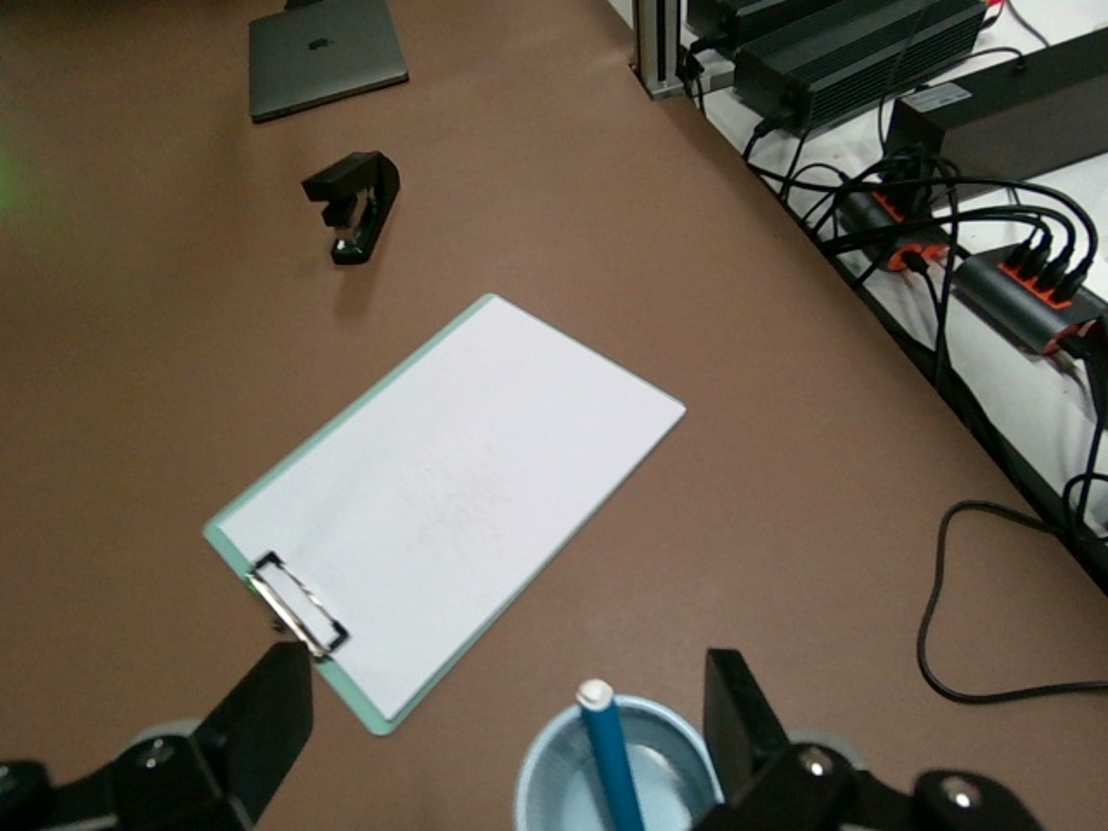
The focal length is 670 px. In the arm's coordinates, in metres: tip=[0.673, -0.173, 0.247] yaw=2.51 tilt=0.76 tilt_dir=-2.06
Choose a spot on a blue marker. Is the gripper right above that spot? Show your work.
Blue marker: at (594, 693)
Spot straight below the gripper: (596, 790)
Gap right in the image ≈ 0.009 m
Gap up in the image ≈ 0.025 m
Image right, in the arm's axes = (cos(yaw), sin(yaw)) = (cos(2.51), sin(2.51)) = (-0.807, 0.590)
Image up, in the arm's axes = (-sin(yaw), cos(yaw)) = (-0.590, -0.807)
Move = gap right * image right + gap up * image up = 0.009 * (-0.807, 0.590) + 0.025 * (-0.590, -0.807) = (-0.022, -0.015) m
New position = tip + move = (0.673, -0.173) + (-0.022, -0.015) = (0.651, -0.188) m
Length of the move = sqrt((-0.022)^2 + (-0.015)^2) = 0.027 m
Lined up (within 0.02 m)? 0.027 >= 0.02, so no
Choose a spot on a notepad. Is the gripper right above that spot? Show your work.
Notepad: at (405, 523)
Spot straight below the gripper: (596, 790)
Gap right in the image ≈ -0.130 m
Gap up in the image ≈ 0.175 m
Image right, in the arm's axes = (cos(yaw), sin(yaw)) = (cos(2.51), sin(2.51)) = (-0.807, 0.590)
Image up, in the arm's axes = (-sin(yaw), cos(yaw)) = (-0.590, -0.807)
Move = gap right * image right + gap up * image up = -0.130 * (-0.807, 0.590) + 0.175 * (-0.590, -0.807) = (0.002, -0.218) m
New position = tip + move = (0.673, -0.173) + (0.002, -0.218) = (0.675, -0.391) m
Length of the move = sqrt(0.002^2 + (-0.218)^2) = 0.218 m
Lined up (within 0.02 m)? 0.218 >= 0.02, so no
